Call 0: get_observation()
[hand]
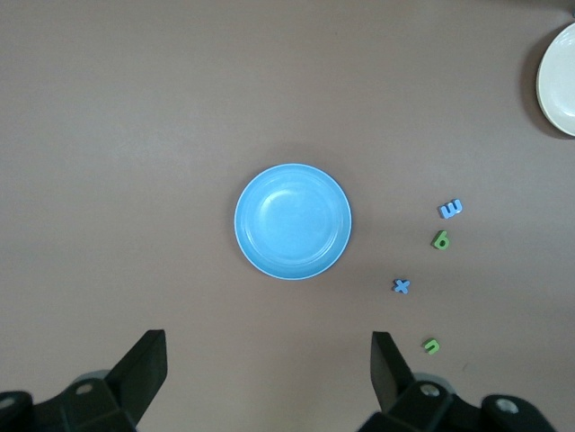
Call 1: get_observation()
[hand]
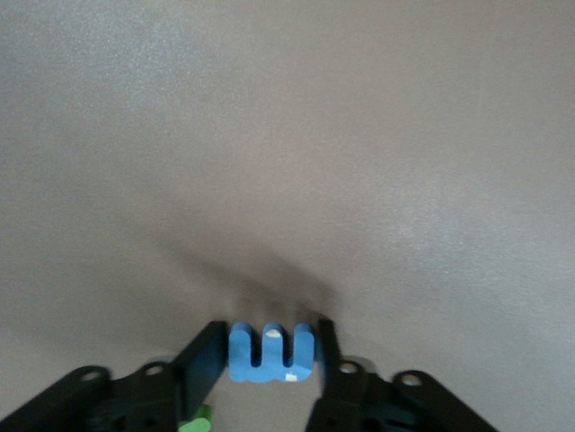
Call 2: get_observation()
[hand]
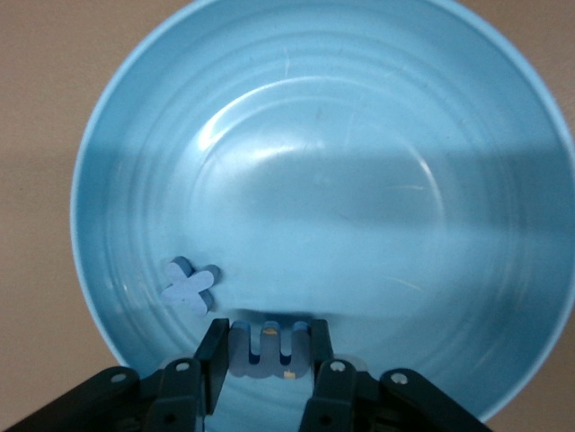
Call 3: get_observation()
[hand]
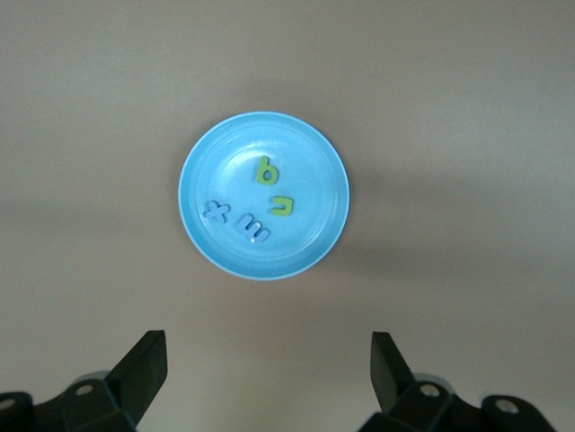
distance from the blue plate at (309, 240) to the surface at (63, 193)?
30.9 cm.
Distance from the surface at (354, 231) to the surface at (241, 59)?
24.7 cm.
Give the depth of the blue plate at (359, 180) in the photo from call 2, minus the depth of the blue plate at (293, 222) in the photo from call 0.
-46.5 cm.
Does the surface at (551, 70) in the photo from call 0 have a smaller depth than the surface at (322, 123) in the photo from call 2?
No.
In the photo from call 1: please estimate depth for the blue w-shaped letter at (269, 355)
14.8 cm.
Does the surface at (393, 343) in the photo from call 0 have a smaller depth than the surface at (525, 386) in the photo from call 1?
Yes.
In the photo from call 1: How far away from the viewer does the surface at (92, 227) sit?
14.3 cm.
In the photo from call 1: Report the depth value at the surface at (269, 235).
14.7 cm.
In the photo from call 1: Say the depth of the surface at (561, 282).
15.6 cm.
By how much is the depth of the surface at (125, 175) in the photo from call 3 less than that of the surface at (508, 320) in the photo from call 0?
23.8 cm.
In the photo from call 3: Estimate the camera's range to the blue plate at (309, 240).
43.7 cm.
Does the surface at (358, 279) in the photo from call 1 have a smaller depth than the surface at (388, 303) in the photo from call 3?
Yes.
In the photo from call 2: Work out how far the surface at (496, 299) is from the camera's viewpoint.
14.4 cm.
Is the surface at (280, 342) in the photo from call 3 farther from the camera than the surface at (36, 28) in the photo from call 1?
Yes.
